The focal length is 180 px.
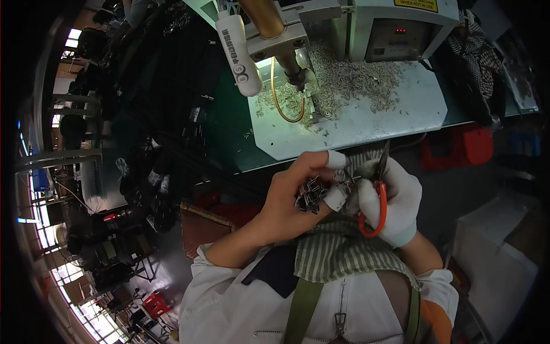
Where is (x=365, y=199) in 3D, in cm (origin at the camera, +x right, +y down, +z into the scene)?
(8.1, 2.6, 16.5)

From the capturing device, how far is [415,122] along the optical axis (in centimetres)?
24.2

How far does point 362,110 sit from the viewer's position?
268mm

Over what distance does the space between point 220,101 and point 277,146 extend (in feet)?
0.54

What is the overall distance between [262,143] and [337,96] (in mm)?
157

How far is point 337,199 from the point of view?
17.9 cm

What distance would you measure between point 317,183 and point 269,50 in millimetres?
142

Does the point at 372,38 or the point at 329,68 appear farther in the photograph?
the point at 329,68

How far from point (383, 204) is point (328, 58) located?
0.27 metres

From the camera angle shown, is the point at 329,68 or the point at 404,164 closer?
the point at 329,68

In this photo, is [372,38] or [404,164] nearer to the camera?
[372,38]

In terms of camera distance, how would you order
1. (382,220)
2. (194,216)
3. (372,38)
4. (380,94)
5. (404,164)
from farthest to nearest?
(404,164)
(194,216)
(380,94)
(372,38)
(382,220)

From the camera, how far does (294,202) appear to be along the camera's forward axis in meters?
0.19

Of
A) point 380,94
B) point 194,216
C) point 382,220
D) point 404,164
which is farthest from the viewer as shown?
point 404,164

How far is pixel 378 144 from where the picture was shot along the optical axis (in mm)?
441

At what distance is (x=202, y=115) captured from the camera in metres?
0.34

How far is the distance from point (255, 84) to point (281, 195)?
112 millimetres

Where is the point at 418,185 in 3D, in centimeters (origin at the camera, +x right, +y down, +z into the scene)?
(14.2, 1.3, 15.0)

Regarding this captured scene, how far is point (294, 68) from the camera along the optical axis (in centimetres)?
14.3

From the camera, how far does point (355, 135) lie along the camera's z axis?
0.27 metres

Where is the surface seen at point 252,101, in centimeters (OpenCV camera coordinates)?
(-6.5, -13.9, 31.7)

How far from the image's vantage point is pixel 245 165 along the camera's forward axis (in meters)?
0.35

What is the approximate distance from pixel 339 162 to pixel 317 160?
2.1cm
